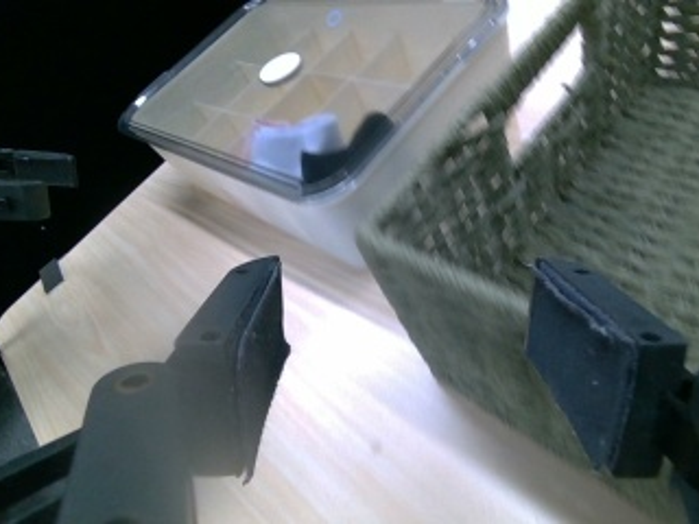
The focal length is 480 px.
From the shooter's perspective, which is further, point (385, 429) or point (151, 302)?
point (151, 302)

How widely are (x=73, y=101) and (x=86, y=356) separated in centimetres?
97.6

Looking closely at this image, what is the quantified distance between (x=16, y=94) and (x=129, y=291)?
3.007ft

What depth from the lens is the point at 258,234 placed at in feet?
1.256

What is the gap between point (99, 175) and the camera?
1.218 meters

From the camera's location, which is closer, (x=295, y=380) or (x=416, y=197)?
(x=416, y=197)

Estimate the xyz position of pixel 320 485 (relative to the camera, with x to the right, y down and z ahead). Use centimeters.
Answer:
(-1.5, 11.5, 24.4)

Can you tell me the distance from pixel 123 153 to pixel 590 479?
130.6 centimetres

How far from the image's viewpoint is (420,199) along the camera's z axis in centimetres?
18.6

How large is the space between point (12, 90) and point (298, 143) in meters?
1.045

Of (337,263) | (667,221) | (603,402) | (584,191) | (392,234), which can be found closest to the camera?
(603,402)

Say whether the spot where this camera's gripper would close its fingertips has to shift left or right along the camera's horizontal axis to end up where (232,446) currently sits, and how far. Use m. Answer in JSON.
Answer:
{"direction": "left", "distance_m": 0.031}

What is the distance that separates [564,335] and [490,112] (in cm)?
13.7

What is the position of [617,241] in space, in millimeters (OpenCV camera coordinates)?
(145, -11, 251)

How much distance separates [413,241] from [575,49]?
276 mm

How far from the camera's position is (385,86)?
35.5 centimetres

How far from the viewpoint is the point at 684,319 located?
0.214 metres

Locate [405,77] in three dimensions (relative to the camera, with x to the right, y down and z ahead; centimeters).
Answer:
(4.9, -16.0, 40.9)

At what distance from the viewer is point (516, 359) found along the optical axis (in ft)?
0.511

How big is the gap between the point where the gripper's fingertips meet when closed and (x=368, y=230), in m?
0.059

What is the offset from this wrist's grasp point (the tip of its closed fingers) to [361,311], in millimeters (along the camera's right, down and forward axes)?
(-5, 25, 186)

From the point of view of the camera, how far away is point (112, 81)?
117.1 cm

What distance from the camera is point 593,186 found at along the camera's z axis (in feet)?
0.910

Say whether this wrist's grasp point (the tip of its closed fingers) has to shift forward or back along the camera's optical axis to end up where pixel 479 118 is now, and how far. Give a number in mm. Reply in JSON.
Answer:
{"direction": "forward", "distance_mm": 82}

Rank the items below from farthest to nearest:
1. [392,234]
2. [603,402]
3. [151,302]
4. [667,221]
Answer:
[151,302] > [667,221] > [392,234] > [603,402]

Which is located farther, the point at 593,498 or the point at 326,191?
the point at 326,191

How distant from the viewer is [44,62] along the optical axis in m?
1.062
